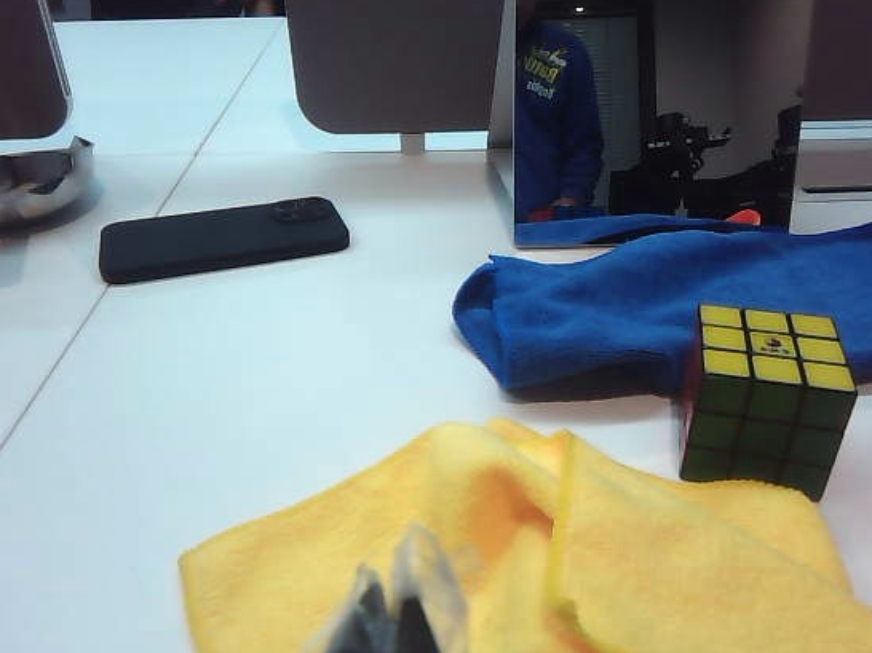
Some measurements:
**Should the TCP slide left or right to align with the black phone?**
Left.

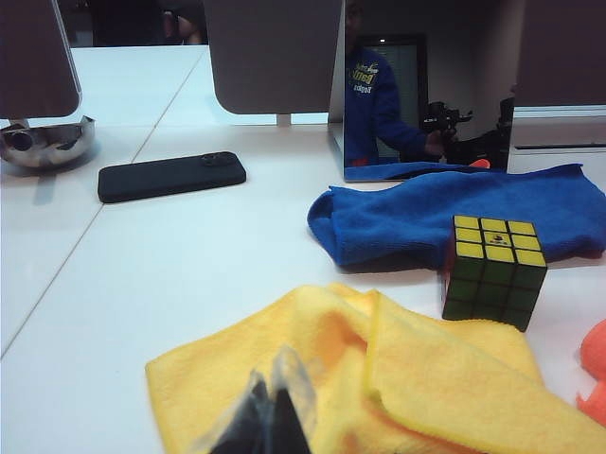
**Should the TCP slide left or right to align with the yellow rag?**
Right.

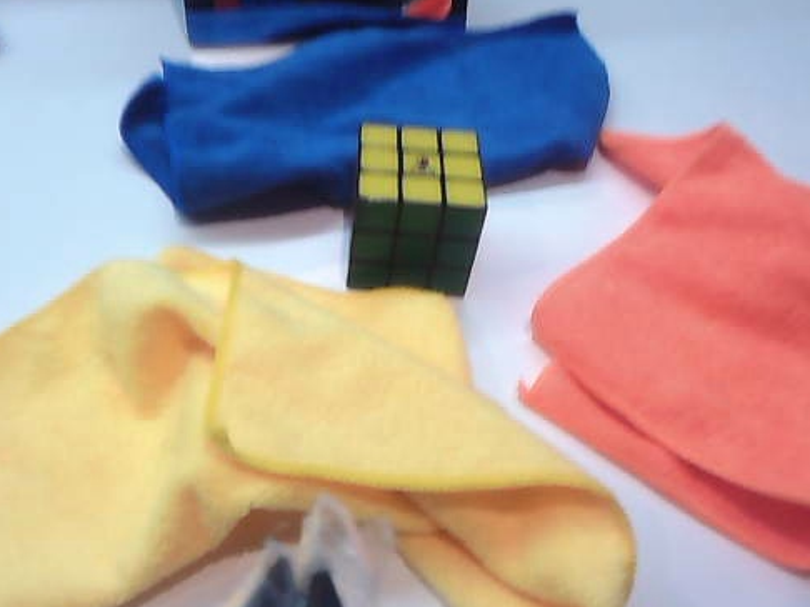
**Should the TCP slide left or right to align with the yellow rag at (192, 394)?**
Left.

